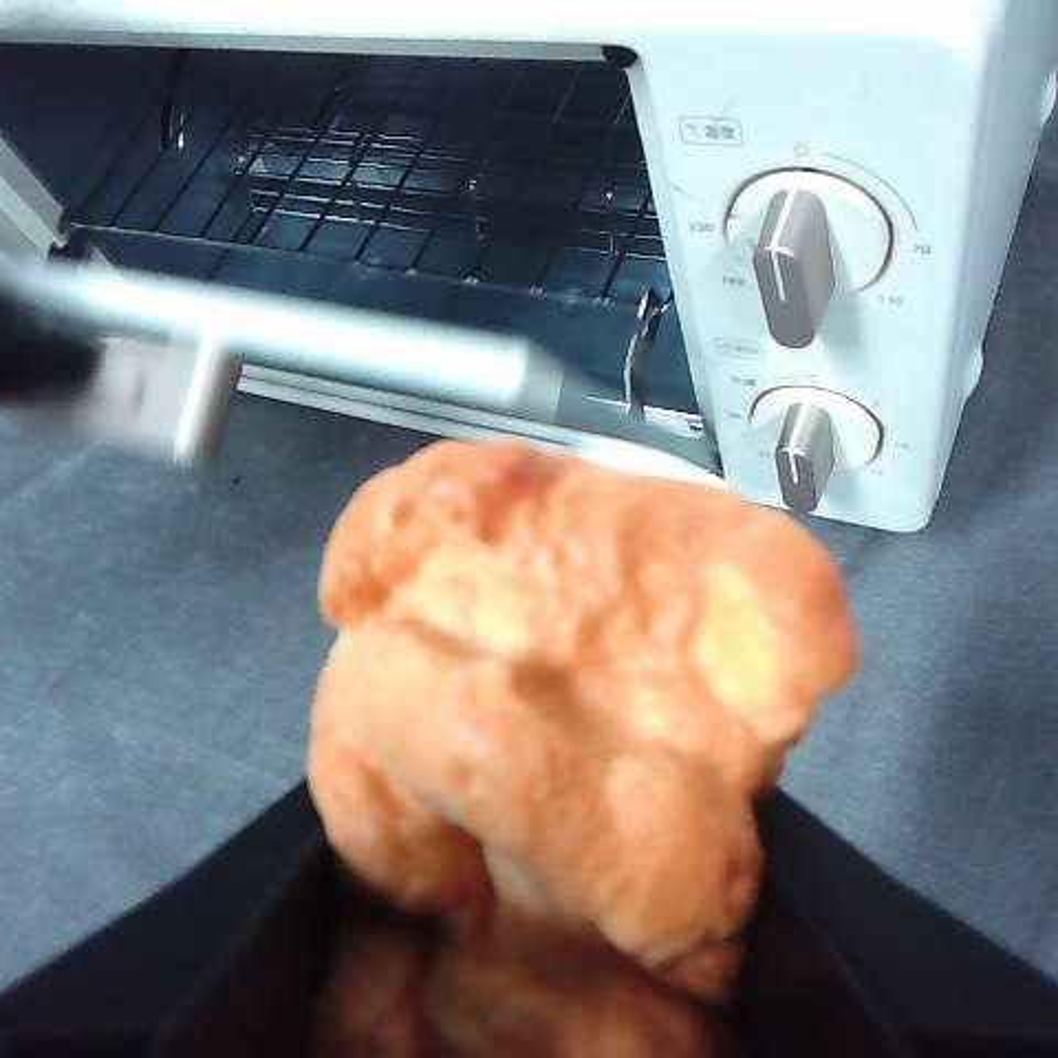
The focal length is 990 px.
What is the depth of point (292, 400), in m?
0.440
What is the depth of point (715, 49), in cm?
19.0
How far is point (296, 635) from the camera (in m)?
0.392
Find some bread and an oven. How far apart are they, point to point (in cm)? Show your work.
Bread: pixel (580, 664), depth: about 9.3 cm
Oven: pixel (862, 89), depth: about 18.3 cm
Gap in the image plane: about 10.9 cm
Depth gap = 18.3 - 9.3 = 9.0 cm
Total distance = sqrt(gap in the image plane^2 + depth gap^2) = sqrt(10.9^2 + 9.0^2) = 14.1 cm
